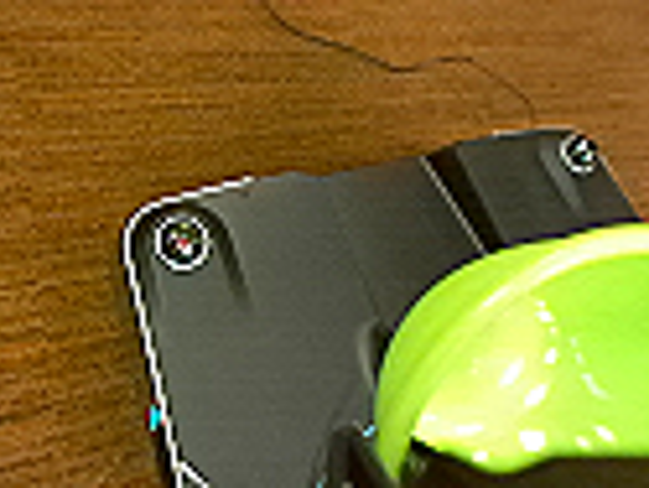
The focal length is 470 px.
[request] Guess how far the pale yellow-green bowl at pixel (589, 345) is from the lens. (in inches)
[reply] 5.5 inches
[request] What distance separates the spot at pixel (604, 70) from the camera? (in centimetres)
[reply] 102.7 centimetres
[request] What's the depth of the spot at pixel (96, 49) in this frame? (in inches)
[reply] 30.6 inches
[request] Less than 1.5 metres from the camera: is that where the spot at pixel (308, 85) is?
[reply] yep
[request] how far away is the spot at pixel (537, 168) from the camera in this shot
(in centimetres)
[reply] 66.1 centimetres
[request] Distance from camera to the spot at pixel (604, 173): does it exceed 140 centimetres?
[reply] nope
